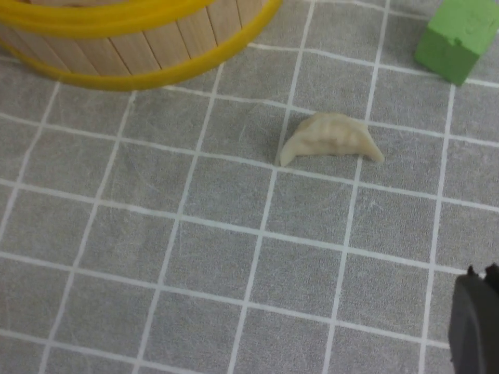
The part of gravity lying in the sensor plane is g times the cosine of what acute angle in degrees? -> 71 deg
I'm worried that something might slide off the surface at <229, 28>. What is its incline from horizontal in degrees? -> 88 deg
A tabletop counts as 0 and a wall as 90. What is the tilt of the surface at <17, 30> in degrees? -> 87 deg
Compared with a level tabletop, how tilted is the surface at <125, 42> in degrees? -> 87 deg
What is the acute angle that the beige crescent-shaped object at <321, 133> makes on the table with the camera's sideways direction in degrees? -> 0 deg
